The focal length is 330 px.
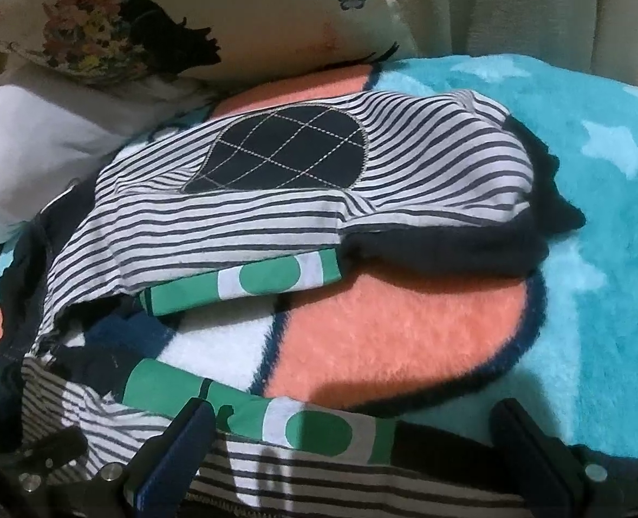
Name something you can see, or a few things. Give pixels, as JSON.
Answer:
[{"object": "floral pillow", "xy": [184, 1]}]

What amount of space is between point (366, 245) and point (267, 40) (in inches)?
7.60

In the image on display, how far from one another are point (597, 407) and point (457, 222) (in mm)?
93

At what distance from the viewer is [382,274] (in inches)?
5.58

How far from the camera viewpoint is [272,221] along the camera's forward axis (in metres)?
0.14

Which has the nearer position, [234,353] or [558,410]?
[558,410]

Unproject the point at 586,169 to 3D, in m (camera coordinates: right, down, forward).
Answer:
(0.147, -0.057, 0.139)

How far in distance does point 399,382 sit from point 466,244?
58 millimetres

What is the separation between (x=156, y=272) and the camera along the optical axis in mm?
142

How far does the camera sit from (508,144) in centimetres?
11.9

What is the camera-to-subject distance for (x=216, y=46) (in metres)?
0.21

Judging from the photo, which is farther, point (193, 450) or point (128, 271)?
point (128, 271)

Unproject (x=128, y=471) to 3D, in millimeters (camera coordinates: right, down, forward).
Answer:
(-51, 52, 63)

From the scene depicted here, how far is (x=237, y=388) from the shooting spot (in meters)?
0.13

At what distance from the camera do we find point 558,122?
0.16 meters

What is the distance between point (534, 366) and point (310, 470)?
0.09 metres

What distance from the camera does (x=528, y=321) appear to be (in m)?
0.11

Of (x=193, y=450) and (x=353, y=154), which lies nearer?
(x=193, y=450)
